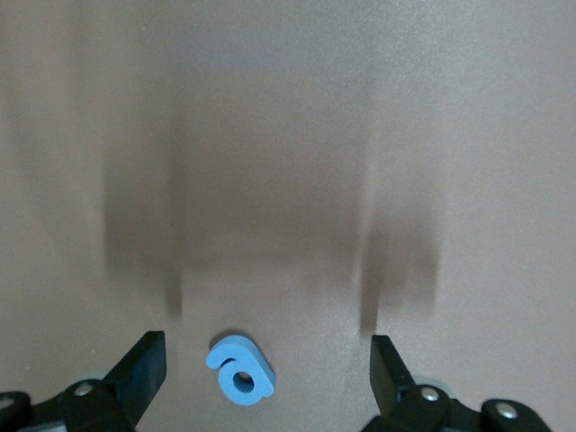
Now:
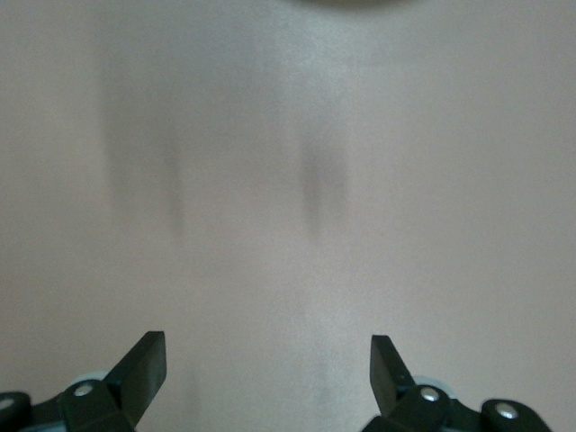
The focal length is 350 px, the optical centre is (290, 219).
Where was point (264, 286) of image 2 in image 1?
[499, 67]
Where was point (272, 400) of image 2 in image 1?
[463, 273]
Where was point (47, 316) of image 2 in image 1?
[131, 70]
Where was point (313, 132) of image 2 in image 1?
out of view
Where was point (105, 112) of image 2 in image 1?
out of view
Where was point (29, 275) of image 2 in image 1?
out of view
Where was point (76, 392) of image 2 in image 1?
on the gripper
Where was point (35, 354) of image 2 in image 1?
[106, 130]
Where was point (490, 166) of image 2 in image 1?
out of view
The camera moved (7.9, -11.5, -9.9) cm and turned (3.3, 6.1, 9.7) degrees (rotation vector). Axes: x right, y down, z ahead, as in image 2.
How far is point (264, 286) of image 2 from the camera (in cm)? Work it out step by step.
Match in image 1: (499, 67)
Lens distortion: small
With the camera's turn undone = (499, 67) rotated by (-3.3, -6.1, -9.7) degrees = (423, 70)
Disparity in y = 70 - 286 = -216 px
Pixels from centre = 70 - 219 = -149 px
Depth = (focal length * move down - pixels from centre * move ahead) / disparity = (350 * (-11.5) - (-149) * (-9.9)) / (-216) = (-4025 - 1475.1) / (-216) = -5500.1 / (-216) = 25.5 cm
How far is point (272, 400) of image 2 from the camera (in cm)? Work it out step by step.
Match in image 1: (463, 273)
Lens distortion: small
With the camera's turn undone = (463, 273) rotated by (-3.3, -6.1, -9.7) degrees = (428, 265)
Disparity in x = 428 - 272 = 156 px
Pixels from centre = 428 - 290 = 138 px
Depth = (focal length * move right - pixels from centre * move ahead) / disparity = (350 * 7.9 - 138 * (-9.9)) / 156 = (2765 - (-1366.2)) / 156 = 4131.2 / 156 = 26.5 cm
